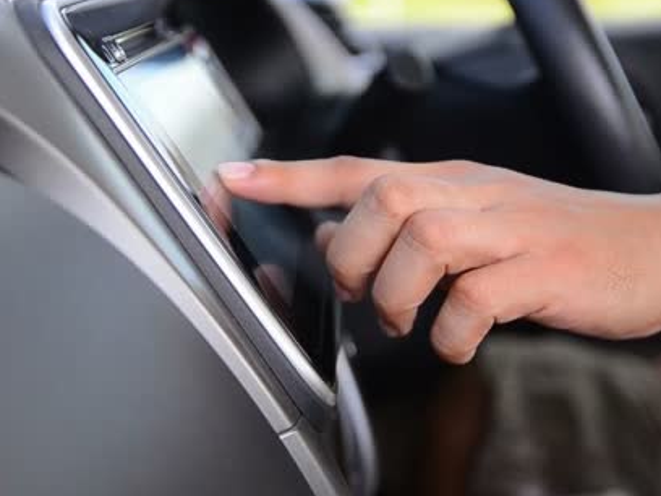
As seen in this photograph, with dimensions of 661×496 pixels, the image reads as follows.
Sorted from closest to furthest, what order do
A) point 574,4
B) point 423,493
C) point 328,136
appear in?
point 574,4 < point 328,136 < point 423,493

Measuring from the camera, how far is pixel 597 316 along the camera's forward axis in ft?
1.59

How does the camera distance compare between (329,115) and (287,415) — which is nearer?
(287,415)

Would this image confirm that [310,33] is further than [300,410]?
Yes

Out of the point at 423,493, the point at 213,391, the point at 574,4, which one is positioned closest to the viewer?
the point at 213,391

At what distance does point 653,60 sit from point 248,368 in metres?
1.10

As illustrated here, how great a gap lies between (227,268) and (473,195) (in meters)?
0.11

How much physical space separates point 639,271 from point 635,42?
99 cm

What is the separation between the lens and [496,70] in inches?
31.8

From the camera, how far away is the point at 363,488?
2.09 feet

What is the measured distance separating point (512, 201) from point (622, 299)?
0.06 metres

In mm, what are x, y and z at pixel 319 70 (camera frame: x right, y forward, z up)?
(-8, 943, 142)

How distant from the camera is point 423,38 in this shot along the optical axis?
1.47m

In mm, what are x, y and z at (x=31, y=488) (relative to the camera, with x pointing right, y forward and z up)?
(-112, 437, -90)

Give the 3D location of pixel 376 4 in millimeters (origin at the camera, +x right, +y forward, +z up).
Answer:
(58, 1487, 307)

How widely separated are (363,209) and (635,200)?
0.13 meters

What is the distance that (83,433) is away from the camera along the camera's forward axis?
434 millimetres

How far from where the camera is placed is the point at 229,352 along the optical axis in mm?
418

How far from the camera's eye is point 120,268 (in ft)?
1.34

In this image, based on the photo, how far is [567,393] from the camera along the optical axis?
0.96 metres

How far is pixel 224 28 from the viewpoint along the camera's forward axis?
81cm

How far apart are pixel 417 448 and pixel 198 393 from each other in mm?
610
